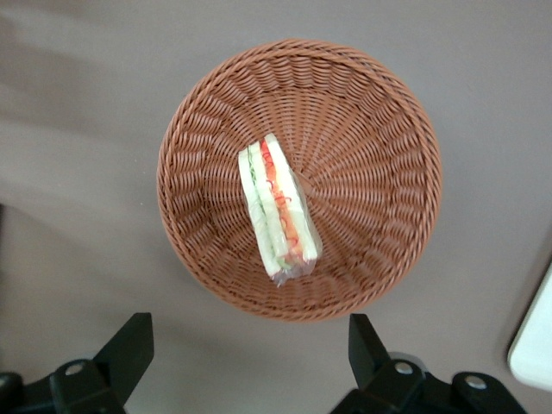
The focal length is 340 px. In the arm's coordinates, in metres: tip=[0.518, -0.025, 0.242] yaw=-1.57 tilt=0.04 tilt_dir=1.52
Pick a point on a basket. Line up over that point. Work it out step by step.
Basket: at (354, 131)
Going straight down, the gripper lands at: (270, 247)
Gap right in the image ≈ 0.088 m
Gap up in the image ≈ 0.105 m
Image right, in the arm's axes = (cos(yaw), sin(yaw)) = (cos(-1.57), sin(-1.57)) = (0.001, -1.000)
Image up, in the arm's axes = (-sin(yaw), cos(yaw)) = (1.000, 0.001)
Move = gap right × image right + gap up × image up = 0.088 × (0.001, -1.000) + 0.105 × (1.000, 0.001) = (0.105, -0.088) m
Target = tip + move = (0.518, -0.025) + (0.105, -0.088) = (0.623, -0.113) m
Distance to move = √(0.105² + (-0.088)²) = 0.137 m
Lined up already (within 0.02 m)? 0.137 ≥ 0.02, so no
